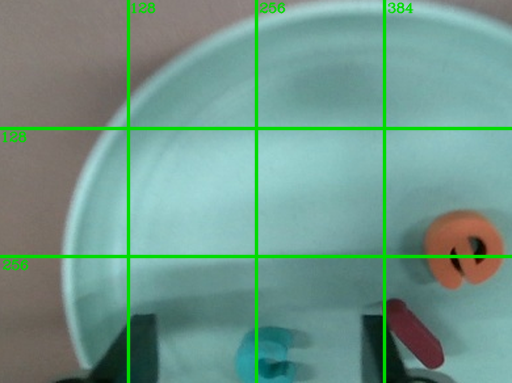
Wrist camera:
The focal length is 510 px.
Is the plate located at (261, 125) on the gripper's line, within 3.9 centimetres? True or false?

false

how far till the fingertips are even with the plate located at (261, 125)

around 1 centimetre

